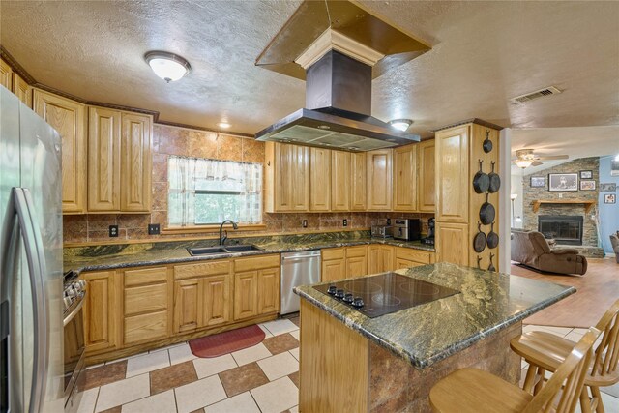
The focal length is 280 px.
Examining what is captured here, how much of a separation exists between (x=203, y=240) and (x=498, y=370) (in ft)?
10.2

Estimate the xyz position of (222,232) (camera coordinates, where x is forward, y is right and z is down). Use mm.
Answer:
(3586, -1110, 335)

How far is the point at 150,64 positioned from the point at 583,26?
2.48m

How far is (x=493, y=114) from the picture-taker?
2879 mm

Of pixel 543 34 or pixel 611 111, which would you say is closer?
pixel 543 34

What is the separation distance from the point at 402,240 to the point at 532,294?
2499 millimetres

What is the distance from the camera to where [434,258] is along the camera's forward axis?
344cm

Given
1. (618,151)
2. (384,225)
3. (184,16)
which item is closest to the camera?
(184,16)

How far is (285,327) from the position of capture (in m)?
3.24

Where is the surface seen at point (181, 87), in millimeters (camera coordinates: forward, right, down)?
(2271, -1041, -967)

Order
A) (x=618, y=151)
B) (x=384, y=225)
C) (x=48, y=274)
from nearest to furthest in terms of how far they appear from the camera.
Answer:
(x=48, y=274) < (x=384, y=225) < (x=618, y=151)

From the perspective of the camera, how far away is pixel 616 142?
529cm

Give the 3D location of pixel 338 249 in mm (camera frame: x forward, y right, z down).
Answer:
(3811, 402, 580)

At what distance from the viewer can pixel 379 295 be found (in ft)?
5.48

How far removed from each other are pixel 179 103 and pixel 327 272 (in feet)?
8.47

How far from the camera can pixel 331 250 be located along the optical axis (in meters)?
3.75

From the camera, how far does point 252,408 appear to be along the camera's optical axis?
196 centimetres

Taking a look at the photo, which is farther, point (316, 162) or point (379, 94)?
point (316, 162)

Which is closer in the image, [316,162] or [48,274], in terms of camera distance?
[48,274]

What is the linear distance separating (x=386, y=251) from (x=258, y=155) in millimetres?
2286

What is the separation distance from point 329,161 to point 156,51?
2681mm

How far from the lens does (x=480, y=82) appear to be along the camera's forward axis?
2.14 m

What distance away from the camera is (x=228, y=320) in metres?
3.06
